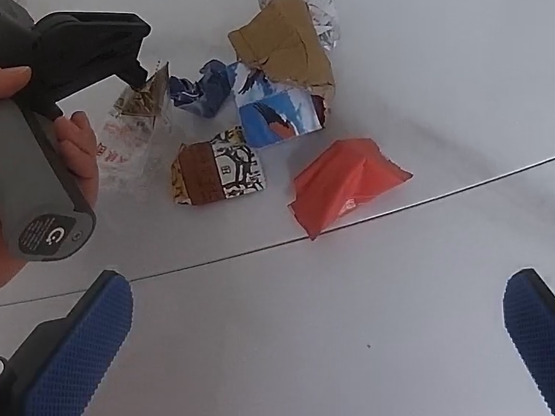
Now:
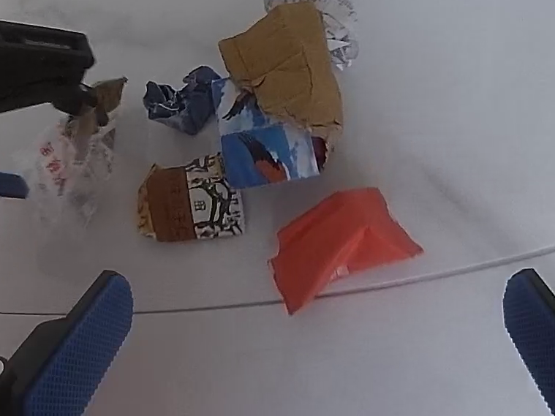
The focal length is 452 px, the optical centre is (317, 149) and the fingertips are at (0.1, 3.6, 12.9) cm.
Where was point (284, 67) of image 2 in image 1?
[284, 46]
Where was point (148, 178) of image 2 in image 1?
[179, 155]
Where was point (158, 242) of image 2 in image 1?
[192, 206]
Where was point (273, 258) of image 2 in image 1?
[292, 203]
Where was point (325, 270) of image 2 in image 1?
[334, 201]
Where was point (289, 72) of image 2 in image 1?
[288, 49]
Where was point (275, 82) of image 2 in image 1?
[278, 59]
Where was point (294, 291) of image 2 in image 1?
[311, 220]
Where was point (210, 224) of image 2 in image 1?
[236, 184]
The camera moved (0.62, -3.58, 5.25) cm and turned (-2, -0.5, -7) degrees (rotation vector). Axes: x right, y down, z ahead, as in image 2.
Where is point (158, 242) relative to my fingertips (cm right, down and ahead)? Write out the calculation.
Same point in image 1: (192, 206)
Lens distortion: small
Corrected for the turn = (192, 206) rotated by (2, 0.5, 7) degrees = (192, 175)
Shift in y = 175 - 242 = -67 px
Pixels from centre = 175 - 149 = 26 px
Depth = (focal length × move down - pixels from centre × move ahead) / shift = (452 × (-3.58) - 26 × 5.25) / (-67) = (-1618.16 - 136.5) / (-67) = -1754.66 / (-67) = 26.2 cm
Right of the camera ≈ -9.9 cm
Down from the camera ≈ 5.8 cm
From the fingertips = (right, down, depth) - fingertips = (-9.9, 5.8, 26.2) - (0.1, 3.6, 12.9) = (-10.0, 2.2, 13.3) cm
Is that point where the fingertips would close? no
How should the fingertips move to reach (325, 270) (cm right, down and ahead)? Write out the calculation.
Same point in image 1: (334, 201)
Lens distortion: small
Corrected for the turn = (334, 201) rotated by (2, 0.5, 7) degrees = (332, 187)
Shift in y = 187 - 270 = -83 px
Pixels from centre = 187 - 149 = 38 px
Depth = (focal length × move down - pixels from centre × move ahead) / shift = (452 × (-3.58) - 38 × 5.25) / (-83) = (-1618.16 - 199.5) / (-83) = -1817.66 / (-83) = 21.9 cm
Right of the camera = (x - centre x) × depth / focal length = (325 - 317) × 21.9 / 452 = 0.4 cm
Down from the camera = (y - centre y) × depth / focal length = (270 - 149) × 21.9 / 452 = 5.9 cm
From the fingertips = (right, down, depth) - fingertips = (0.4, 5.9, 21.9) - (0.1, 3.6, 12.9) = (0.3, 2.3, 9.0) cm
Is that point where the fingertips would close? no
